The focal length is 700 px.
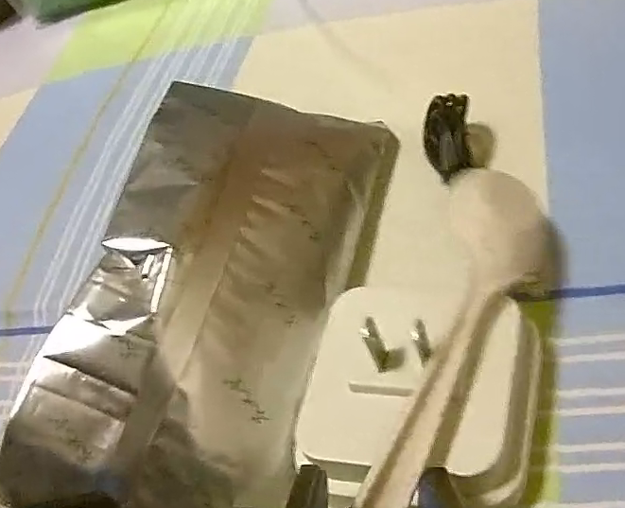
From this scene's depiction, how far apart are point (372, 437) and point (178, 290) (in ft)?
0.212

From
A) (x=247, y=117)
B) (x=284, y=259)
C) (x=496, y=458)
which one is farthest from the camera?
(x=247, y=117)

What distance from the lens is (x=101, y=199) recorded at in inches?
12.20

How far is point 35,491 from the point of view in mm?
173

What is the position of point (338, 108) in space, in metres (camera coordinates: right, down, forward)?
(0.010, -0.062, 0.296)

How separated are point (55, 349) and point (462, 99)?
0.536 feet

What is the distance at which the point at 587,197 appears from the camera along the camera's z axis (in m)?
0.230

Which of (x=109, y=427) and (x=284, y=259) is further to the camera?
(x=284, y=259)

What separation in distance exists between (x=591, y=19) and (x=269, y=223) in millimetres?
182

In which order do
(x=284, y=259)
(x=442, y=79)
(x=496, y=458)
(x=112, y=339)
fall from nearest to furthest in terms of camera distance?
(x=496, y=458)
(x=112, y=339)
(x=284, y=259)
(x=442, y=79)

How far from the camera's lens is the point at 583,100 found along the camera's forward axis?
0.258 m

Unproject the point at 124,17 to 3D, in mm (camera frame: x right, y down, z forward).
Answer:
(-119, -149, 417)

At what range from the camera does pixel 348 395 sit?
182mm

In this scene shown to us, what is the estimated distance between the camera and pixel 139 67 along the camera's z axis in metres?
0.371

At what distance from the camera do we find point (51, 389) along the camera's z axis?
7.06 inches

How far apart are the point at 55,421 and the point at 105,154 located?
181 millimetres

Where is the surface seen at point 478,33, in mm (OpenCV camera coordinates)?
(73, -100, 301)

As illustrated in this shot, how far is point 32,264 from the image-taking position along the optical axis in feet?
0.979

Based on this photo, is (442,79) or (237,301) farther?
(442,79)

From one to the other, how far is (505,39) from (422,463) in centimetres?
20.5

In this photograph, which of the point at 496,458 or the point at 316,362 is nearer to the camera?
the point at 496,458

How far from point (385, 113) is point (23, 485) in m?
0.196

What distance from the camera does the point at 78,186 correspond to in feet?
1.057
